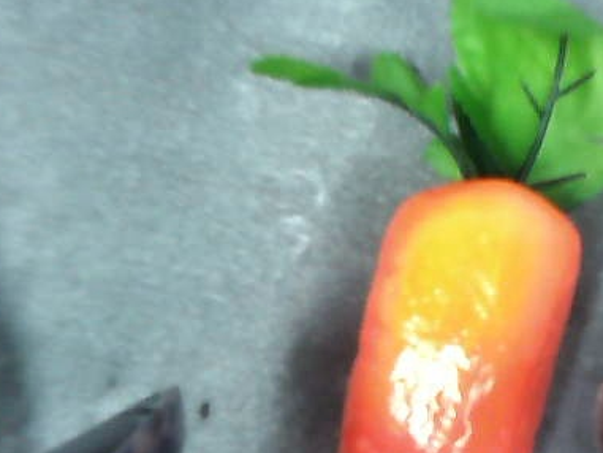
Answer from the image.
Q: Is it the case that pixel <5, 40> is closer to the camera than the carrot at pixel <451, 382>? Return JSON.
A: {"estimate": false}
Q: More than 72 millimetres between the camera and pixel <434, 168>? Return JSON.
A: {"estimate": true}
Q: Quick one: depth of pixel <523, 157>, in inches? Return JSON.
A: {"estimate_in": 5.6}
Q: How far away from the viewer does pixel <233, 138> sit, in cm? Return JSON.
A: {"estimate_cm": 18.8}
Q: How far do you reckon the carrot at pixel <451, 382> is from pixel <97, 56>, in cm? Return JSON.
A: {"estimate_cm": 13.9}
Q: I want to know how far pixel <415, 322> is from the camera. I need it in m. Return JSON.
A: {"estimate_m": 0.123}
